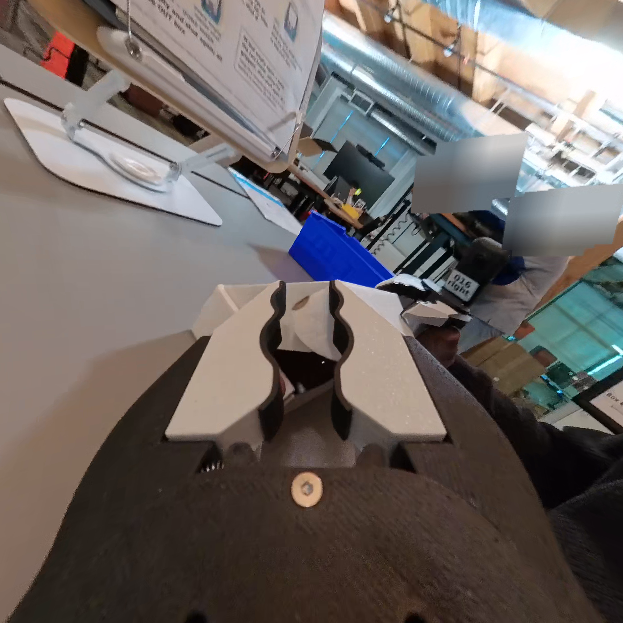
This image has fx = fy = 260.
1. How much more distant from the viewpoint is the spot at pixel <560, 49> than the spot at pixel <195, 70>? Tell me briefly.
Just about 167.0 cm.
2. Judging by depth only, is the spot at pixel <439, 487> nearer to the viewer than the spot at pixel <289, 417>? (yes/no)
Yes.
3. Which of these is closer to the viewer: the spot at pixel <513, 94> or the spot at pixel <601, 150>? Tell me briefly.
The spot at pixel <601, 150> is closer.
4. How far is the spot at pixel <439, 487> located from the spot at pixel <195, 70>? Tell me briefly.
Roughly 37.0 cm in a straight line.
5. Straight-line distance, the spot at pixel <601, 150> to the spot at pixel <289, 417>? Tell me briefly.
I get 513.8 cm.
